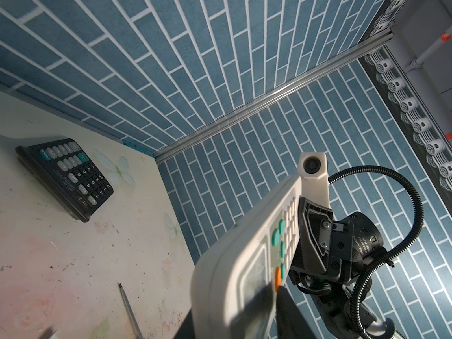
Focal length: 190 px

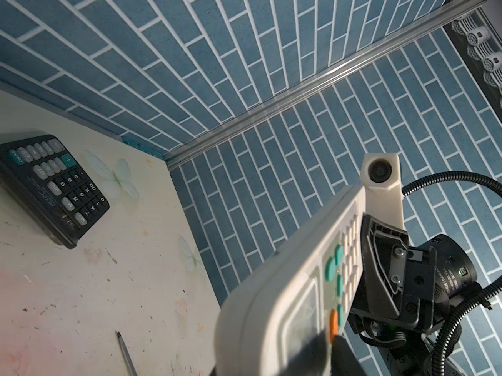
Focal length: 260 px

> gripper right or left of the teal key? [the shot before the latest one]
right
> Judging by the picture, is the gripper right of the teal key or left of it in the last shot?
right
